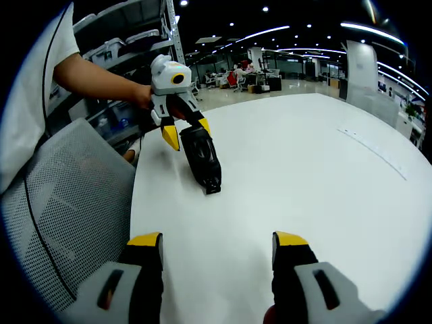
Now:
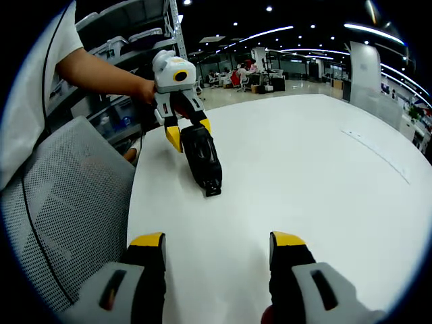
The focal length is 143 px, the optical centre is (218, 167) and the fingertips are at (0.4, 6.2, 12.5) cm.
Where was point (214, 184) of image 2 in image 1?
[214, 182]
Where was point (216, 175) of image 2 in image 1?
[216, 173]
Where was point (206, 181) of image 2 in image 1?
[206, 179]
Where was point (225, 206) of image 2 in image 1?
[224, 205]
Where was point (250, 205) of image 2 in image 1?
[248, 203]
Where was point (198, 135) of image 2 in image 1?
[197, 136]
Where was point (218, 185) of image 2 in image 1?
[218, 183]
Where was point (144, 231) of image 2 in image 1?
[142, 231]
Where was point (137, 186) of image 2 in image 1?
[137, 186]
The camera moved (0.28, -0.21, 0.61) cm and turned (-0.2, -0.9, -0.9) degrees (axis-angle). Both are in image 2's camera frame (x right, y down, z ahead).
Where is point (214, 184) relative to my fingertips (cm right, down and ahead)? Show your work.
Match in image 1: (214, 182)
Lens distortion: small
Corrected for the turn = (214, 182) rotated by (0.2, 0.9, 0.9) degrees = (216, 181)
Shift in y = 181 - 184 = -3 px, too small to triangulate
Depth by eye ≈ 20.9 cm
Right of the camera = (x - centre x) * depth / focal length = (214 - 218) * 20.9 / 143 = -0.6 cm
Down from the camera = (y - centre y) * depth / focal length = (184 - 167) * 20.9 / 143 = 2.5 cm
Offset = (right, down, depth) - fingertips = (-0.6, 2.5, 20.9) - (0.4, 6.2, 12.5) = (-1.0, -3.7, 8.4) cm
Between the fingers? no
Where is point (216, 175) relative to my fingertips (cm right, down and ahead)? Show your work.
Match in image 1: (216, 173)
Lens distortion: small
Corrected for the turn = (216, 173) rotated by (0.2, 0.9, 0.9) degrees = (218, 172)
Shift in y = 172 - 175 = -3 px, too small to triangulate
Depth by eye ≈ 21.1 cm
Right of the camera = (x - centre x) * depth / focal length = (216 - 218) * 21.1 / 143 = -0.3 cm
Down from the camera = (y - centre y) * depth / focal length = (175 - 167) * 21.1 / 143 = 1.2 cm
Offset = (right, down, depth) - fingertips = (-0.3, 1.2, 21.1) - (0.4, 6.2, 12.5) = (-0.7, -5.0, 8.6) cm
Between the fingers? no
